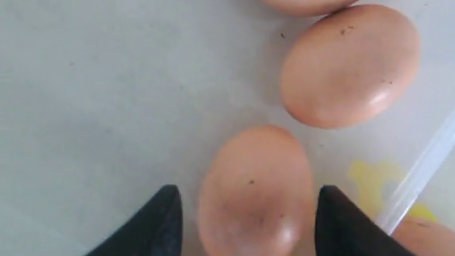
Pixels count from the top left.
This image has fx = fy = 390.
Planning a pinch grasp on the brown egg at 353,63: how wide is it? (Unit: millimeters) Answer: About 51 mm
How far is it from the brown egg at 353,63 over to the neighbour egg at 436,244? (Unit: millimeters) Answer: About 67 mm
